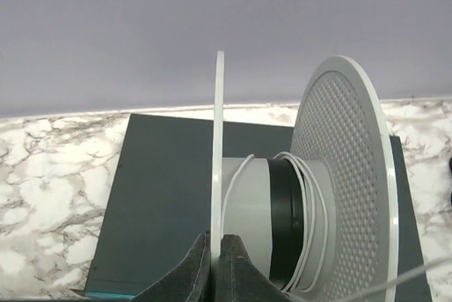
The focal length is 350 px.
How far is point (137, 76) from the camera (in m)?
0.561
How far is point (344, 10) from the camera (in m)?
0.494
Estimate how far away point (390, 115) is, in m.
0.643
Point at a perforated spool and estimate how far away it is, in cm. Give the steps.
Location: (340, 128)
Edge pixels: (339, 57), (348, 294)
Size in the image = √((348 - 339)² + (294 - 57)²) = 237 px
Physical size ≈ 11.5 cm
Depth = focal length · physical size / size in the image = 350 · 11.5 / 237 = 17.0 cm
